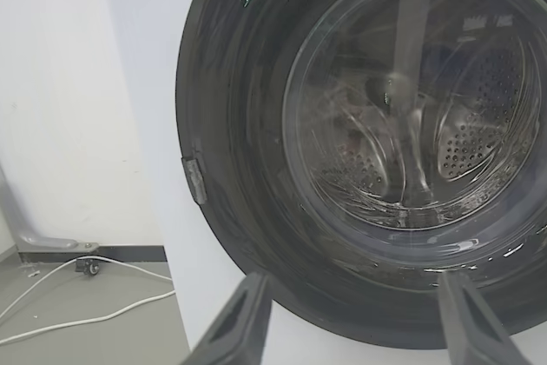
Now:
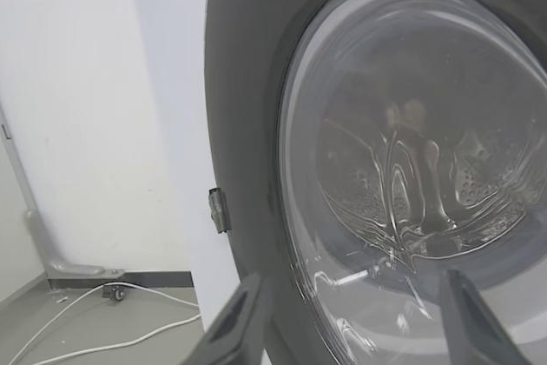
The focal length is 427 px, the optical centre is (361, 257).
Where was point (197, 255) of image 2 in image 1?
[171, 227]
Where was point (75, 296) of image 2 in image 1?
[47, 270]
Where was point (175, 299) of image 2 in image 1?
[151, 273]
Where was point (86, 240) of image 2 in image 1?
[57, 212]
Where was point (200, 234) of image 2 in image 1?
[175, 203]
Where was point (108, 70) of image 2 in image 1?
[78, 34]
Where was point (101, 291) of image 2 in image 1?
[74, 265]
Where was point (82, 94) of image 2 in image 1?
[50, 58]
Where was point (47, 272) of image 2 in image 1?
[17, 245]
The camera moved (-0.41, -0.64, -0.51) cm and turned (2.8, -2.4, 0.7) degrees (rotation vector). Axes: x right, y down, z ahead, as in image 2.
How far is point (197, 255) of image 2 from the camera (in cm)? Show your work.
Match in image 1: (171, 227)
Lens distortion: small
Corrected for the turn = (171, 227) rotated by (-2.8, 2.4, -0.7) degrees = (192, 250)
Shift in x = 192 - 197 = -5 px, too small to triangulate
Estimated depth ≈ 50.6 cm
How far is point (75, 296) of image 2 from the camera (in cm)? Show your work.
Match in image 1: (47, 270)
Lens distortion: too large to triangulate
Estimated depth ≈ 121.4 cm
